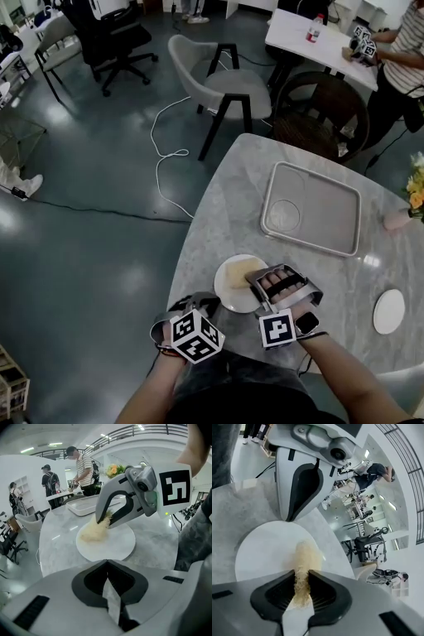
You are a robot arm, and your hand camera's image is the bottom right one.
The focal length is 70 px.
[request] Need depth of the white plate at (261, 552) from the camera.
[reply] From where the picture was taken, the white plate at (261, 552) is about 8.7 cm away.
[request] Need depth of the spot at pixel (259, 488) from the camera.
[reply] From where the picture was taken, the spot at pixel (259, 488) is about 11.0 cm away.
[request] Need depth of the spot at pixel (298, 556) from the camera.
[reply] From where the picture was taken, the spot at pixel (298, 556) is about 11.2 cm away.
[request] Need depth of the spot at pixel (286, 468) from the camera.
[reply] From where the picture was taken, the spot at pixel (286, 468) is about 6.6 cm away.
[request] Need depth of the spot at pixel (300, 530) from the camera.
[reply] From where the picture was taken, the spot at pixel (300, 530) is about 14.5 cm away.
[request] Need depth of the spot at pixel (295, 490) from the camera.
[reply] From where the picture was taken, the spot at pixel (295, 490) is about 8.8 cm away.
